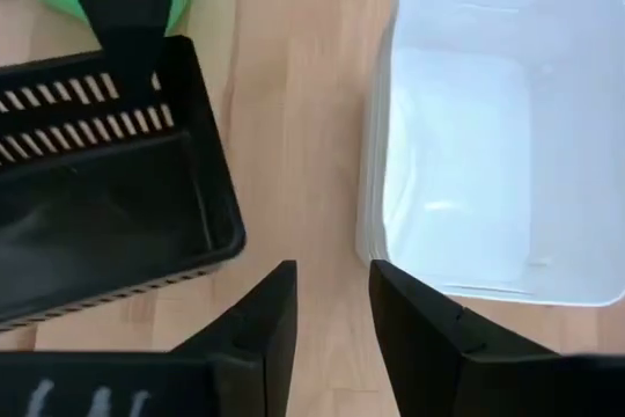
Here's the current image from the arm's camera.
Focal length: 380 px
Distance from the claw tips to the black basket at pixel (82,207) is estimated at 15.8 centimetres.
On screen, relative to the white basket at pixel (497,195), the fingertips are lower.
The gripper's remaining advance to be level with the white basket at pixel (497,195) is 20.1 centimetres.
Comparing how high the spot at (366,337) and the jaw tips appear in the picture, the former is lower.
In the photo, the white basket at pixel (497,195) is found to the right of the gripper.
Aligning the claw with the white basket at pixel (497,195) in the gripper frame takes 15.6 centimetres to the right and 4.1 centimetres down.
